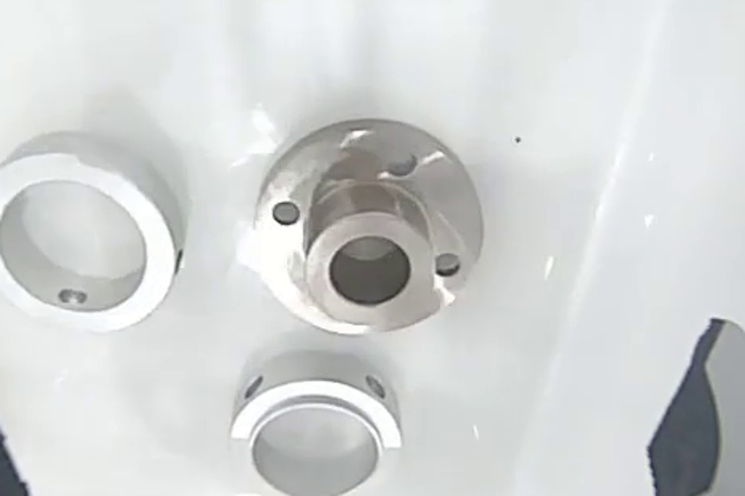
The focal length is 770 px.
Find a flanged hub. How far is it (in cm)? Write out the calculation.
Position in the image: (434, 222)
Edges: (253, 207), (481, 248)
Span in pixels = √((481 - 253)² + (248 - 207)²) = 232 px
Real span ≈ 5.7 cm
Depth = focal length · real span / span in pixels = 770 · 5.7 / 232 = 18.9 cm
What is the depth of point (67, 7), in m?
0.17
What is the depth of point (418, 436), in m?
0.23
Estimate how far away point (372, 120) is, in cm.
17.9
